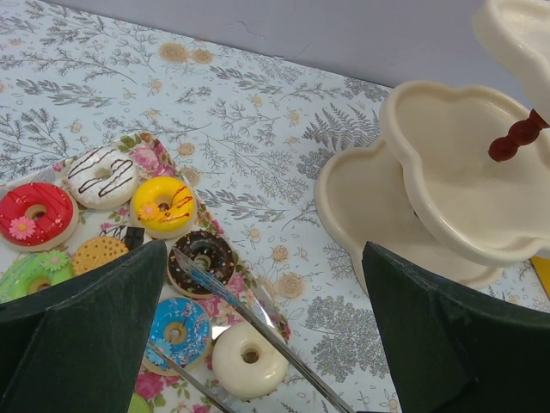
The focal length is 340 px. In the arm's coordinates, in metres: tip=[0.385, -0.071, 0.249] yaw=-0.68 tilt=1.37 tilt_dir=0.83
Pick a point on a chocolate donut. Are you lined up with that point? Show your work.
Chocolate donut: at (204, 247)
Where the gripper would land if it went straight down: (209, 321)
Gap right in the picture ≈ -0.010 m
Gap up in the picture ≈ 0.071 m
Picture right, in the arm's axes = (cos(yaw), sin(yaw)) = (cos(-0.68), sin(-0.68)) = (0.778, -0.629)
Picture up, in the arm's axes = (-sin(yaw), cos(yaw)) = (0.629, 0.778)
Move = gap right × picture right + gap up × picture up = -0.010 × (0.778, -0.629) + 0.071 × (0.629, 0.778) = (0.037, 0.062) m
New position = tip + move = (0.385, -0.071) + (0.037, 0.062) = (0.422, -0.009) m
Distance to move = √(0.037² + 0.062²) = 0.072 m
Lined up (within 0.02 m)? 0.072 ≥ 0.02, so no
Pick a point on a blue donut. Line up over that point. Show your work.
Blue donut: at (180, 329)
Where the gripper would land if it went straight down: (209, 321)
Gap right in the picture ≈ -0.025 m
Gap up in the picture ≈ -0.009 m
Picture right, in the arm's axes = (cos(yaw), sin(yaw)) = (cos(-0.68), sin(-0.68)) = (0.778, -0.629)
Picture up, in the arm's axes = (-sin(yaw), cos(yaw)) = (0.629, 0.778)
Move = gap right × picture right + gap up × picture up = -0.025 × (0.778, -0.629) + (-0.009) × (0.629, 0.778) = (-0.025, 0.009) m
New position = tip + move = (0.385, -0.071) + (-0.025, 0.009) = (0.360, -0.062) m
Distance to move = √((-0.025)² + 0.009²) = 0.027 m
Lined up to begin with (within 0.02 m)? 0.027 ≥ 0.02, so no
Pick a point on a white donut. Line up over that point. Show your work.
White donut: at (260, 376)
Where the gripper would land if it went straight down: (209, 321)
Gap right in the picture ≈ 0.046 m
Gap up in the picture ≈ -0.048 m
Picture right, in the arm's axes = (cos(yaw), sin(yaw)) = (cos(-0.68), sin(-0.68)) = (0.778, -0.629)
Picture up, in the arm's axes = (-sin(yaw), cos(yaw)) = (0.629, 0.778)
Move = gap right × picture right + gap up × picture up = 0.046 × (0.778, -0.629) + (-0.048) × (0.629, 0.778) = (0.006, -0.066) m
New position = tip + move = (0.385, -0.071) + (0.006, -0.066) = (0.391, -0.137) m
Distance to move = √(0.006² + (-0.066)²) = 0.066 m
Lined up to begin with (within 0.02 m)? 0.066 ≥ 0.02, so no
